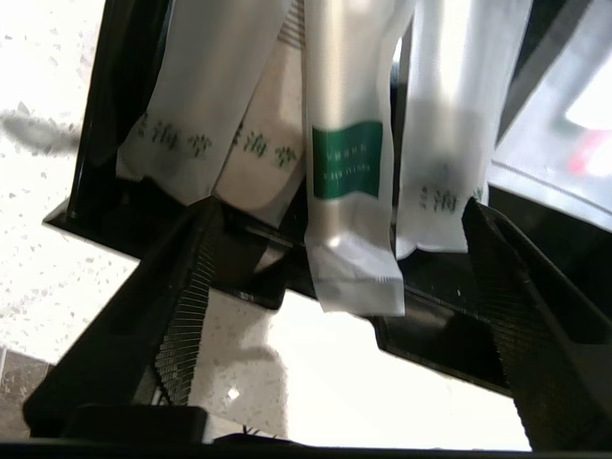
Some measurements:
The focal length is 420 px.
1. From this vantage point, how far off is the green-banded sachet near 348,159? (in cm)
14.6
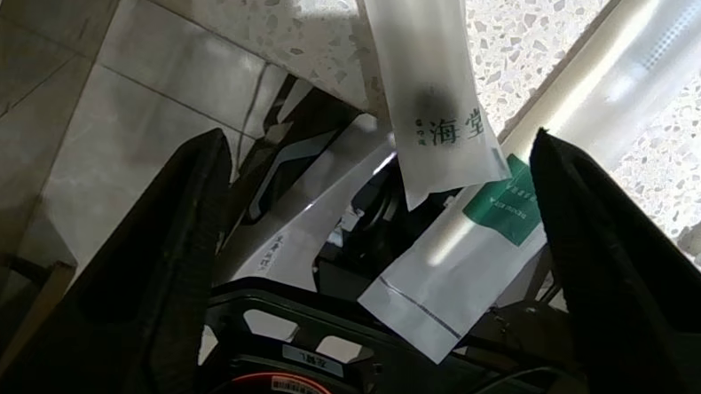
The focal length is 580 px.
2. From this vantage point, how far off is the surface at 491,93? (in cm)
20.2
